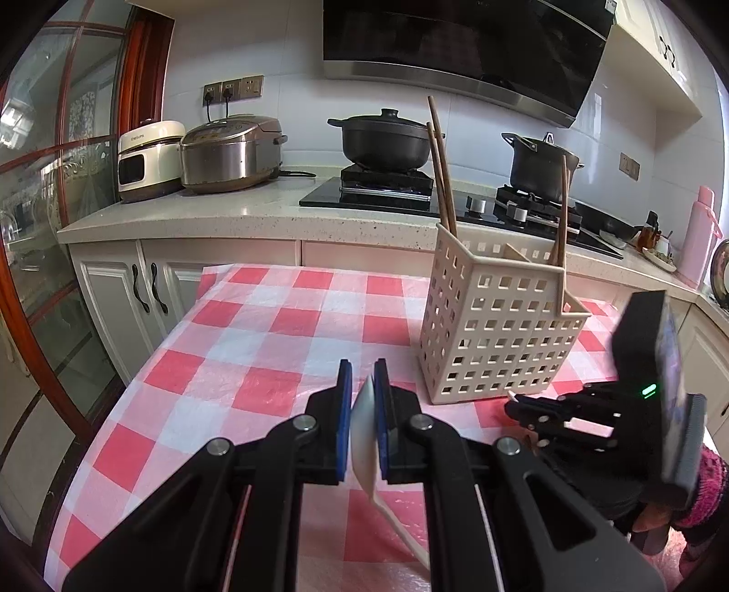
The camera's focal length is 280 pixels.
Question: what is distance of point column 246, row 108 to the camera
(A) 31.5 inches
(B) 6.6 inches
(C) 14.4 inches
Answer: (A) 31.5 inches

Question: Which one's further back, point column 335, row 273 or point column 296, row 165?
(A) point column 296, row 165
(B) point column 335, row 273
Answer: (A) point column 296, row 165

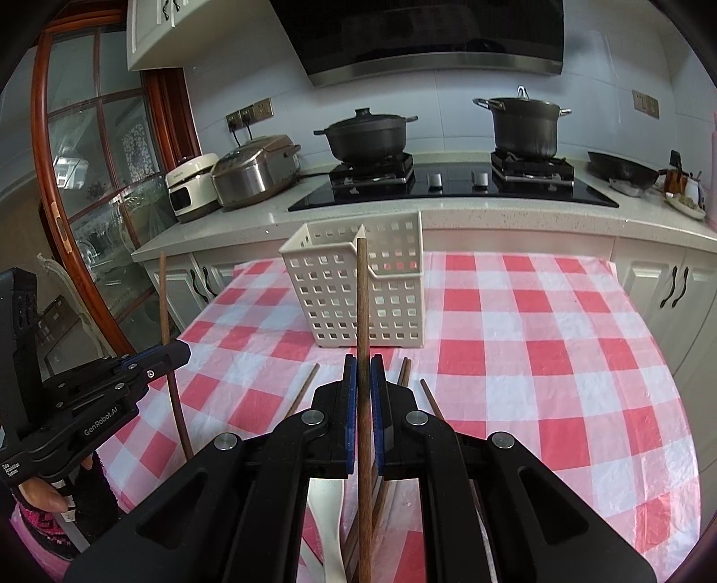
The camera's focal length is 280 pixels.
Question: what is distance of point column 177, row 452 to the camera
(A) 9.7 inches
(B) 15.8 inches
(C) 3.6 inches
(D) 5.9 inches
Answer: (A) 9.7 inches

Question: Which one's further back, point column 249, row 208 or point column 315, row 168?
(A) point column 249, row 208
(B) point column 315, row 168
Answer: (B) point column 315, row 168

